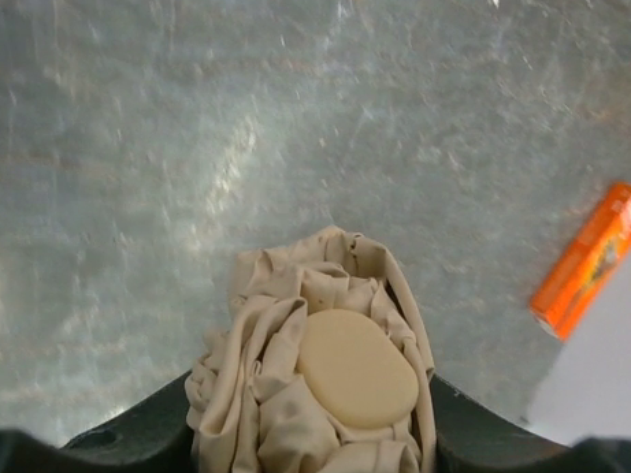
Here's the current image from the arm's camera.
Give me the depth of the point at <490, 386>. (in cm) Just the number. 63.1
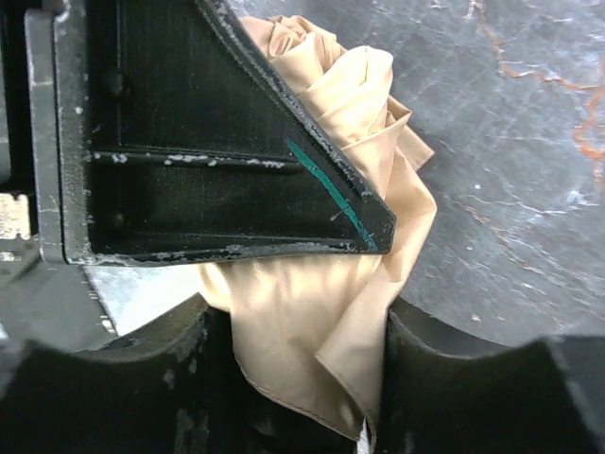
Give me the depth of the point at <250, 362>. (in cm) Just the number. 10.4
